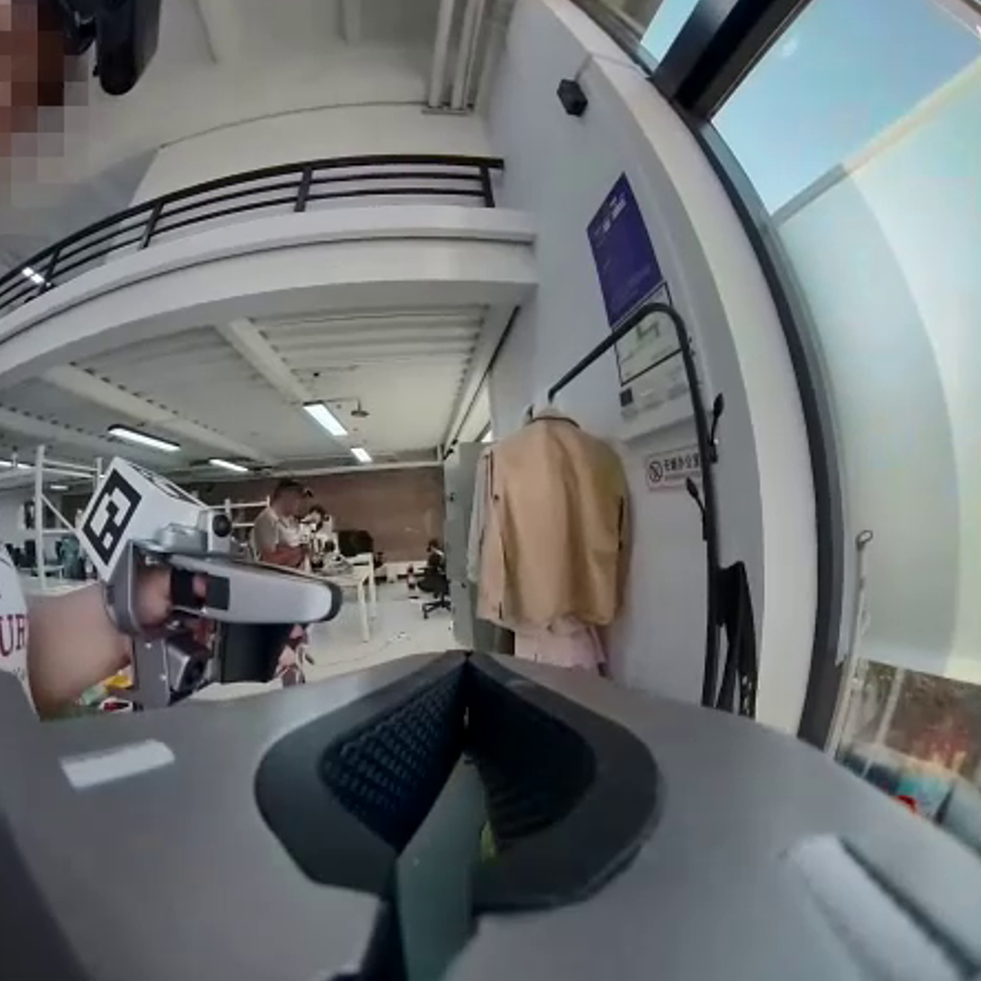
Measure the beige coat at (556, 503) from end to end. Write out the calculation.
Actual size ~ 72.7 cm
Edge pixels: (550, 621), (561, 416)
Size in pixels = sqrt((561 - 550)**2 + (621 - 416)**2) = 205 px
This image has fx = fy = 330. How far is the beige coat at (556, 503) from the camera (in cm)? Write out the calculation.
Depth = focal length * actual size / size in pixels = 330 * 72.7 / 205 = 117.0 cm
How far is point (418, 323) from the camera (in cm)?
260.8
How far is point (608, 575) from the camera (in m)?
1.112
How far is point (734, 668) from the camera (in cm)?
45.3
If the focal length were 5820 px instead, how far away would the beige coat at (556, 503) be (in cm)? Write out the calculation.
Depth = focal length * actual size / size in pixels = 5820 * 72.7 / 205 = 2064.0 cm
